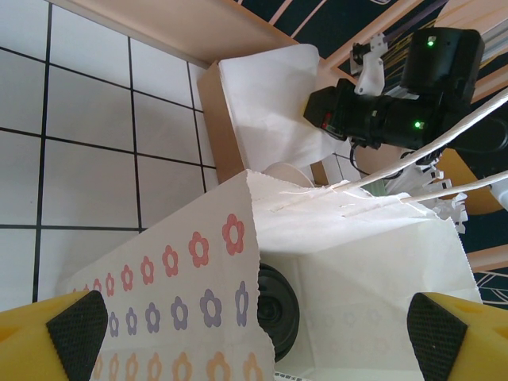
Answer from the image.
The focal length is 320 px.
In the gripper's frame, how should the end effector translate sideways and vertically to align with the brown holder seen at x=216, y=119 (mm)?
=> Left: 60 mm; down: 42 mm
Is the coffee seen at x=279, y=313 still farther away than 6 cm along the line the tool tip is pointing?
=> Yes
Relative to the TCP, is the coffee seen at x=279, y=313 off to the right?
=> Yes
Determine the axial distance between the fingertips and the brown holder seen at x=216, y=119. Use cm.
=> 41.3 cm
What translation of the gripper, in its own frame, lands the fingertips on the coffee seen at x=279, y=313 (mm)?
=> Right: 23 mm; down: 153 mm; forward: 137 mm
